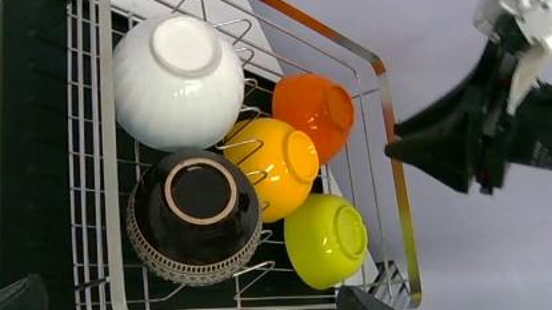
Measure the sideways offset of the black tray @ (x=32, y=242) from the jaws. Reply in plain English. 13.1 centimeters to the left to line up with the black tray.
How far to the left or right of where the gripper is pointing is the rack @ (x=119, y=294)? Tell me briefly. Looks like 5.0 centimeters to the left.
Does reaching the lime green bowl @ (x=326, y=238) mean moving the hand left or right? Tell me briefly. Right, that's it.
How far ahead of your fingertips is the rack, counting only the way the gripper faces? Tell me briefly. Approx. 9.0 centimeters.
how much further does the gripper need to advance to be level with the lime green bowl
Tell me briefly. Looks like 26.8 centimeters.
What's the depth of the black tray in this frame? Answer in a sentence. It's 39.6 centimeters away.
